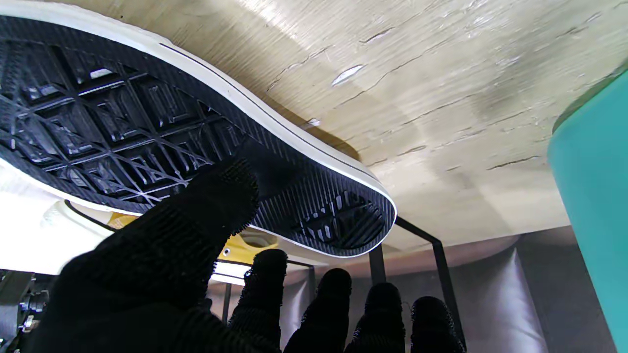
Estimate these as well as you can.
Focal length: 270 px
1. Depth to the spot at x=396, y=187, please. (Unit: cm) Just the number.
26.0
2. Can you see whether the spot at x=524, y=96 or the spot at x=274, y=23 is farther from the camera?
spot at x=524, y=96
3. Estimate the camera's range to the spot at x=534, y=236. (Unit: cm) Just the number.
37.2
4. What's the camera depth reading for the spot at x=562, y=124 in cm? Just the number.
17.0
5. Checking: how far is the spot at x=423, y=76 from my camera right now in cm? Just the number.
14.1
